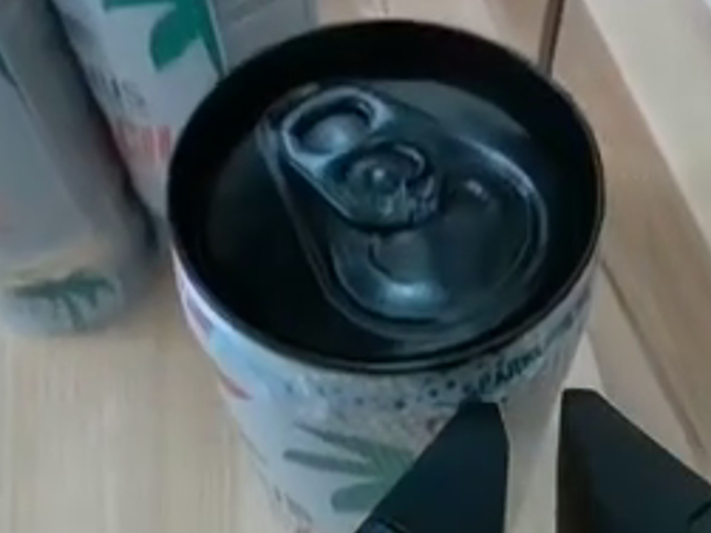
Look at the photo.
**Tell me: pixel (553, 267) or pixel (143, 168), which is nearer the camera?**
pixel (553, 267)

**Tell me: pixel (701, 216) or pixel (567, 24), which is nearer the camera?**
pixel (701, 216)

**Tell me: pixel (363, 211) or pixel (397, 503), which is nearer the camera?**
pixel (397, 503)

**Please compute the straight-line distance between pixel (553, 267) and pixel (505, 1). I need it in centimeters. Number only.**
31.4

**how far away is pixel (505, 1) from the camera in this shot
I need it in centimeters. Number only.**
41.7

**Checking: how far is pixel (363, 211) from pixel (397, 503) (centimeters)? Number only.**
6.2

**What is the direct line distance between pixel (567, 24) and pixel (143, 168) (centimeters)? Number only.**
24.6

